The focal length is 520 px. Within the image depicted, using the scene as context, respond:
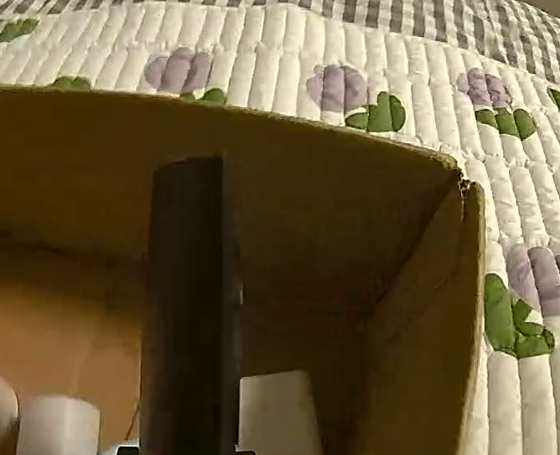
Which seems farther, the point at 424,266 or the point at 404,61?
the point at 404,61

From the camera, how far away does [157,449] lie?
3.31 inches

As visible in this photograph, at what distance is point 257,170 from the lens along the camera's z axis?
0.553 feet

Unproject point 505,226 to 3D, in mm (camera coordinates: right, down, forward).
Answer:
(120, -5, 256)

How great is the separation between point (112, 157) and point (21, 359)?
104 millimetres

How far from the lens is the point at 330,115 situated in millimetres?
306

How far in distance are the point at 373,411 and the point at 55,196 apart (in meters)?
0.15

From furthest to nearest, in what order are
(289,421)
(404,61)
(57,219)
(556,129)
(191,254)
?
(404,61) → (556,129) → (57,219) → (289,421) → (191,254)

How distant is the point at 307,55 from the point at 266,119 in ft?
0.67

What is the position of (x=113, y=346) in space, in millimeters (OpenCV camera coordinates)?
(-72, 51, 213)

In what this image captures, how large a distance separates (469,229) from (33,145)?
15.0 cm

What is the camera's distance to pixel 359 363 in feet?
0.71

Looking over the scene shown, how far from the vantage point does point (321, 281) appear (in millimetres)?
212

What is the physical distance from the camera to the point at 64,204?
0.665ft

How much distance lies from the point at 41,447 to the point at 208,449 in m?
0.12

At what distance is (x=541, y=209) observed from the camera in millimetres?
263

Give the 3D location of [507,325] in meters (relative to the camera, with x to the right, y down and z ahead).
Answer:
(0.105, 0.039, 0.217)

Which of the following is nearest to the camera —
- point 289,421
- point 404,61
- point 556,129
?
point 289,421

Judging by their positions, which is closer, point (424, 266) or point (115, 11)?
point (424, 266)

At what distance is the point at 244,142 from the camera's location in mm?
160

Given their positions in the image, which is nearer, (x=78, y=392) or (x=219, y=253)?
(x=219, y=253)

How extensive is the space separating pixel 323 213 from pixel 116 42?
24.1 centimetres

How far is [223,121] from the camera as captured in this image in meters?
0.15
